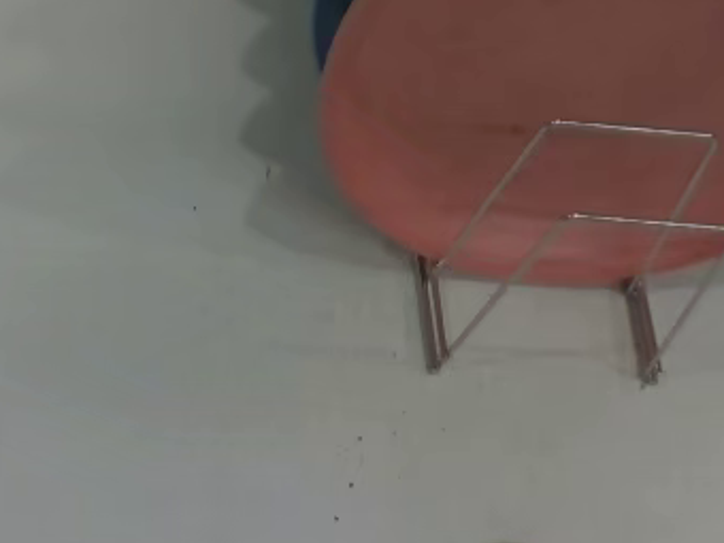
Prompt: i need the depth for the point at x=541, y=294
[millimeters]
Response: 453 millimeters.

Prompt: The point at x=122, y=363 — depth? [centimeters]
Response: 40.6 centimeters.

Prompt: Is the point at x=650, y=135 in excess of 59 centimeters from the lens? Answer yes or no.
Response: No.

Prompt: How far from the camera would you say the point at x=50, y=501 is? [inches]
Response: 14.8 inches.

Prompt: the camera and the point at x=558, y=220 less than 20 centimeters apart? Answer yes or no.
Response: No.

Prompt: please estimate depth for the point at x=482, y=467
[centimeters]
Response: 41.2 centimeters.

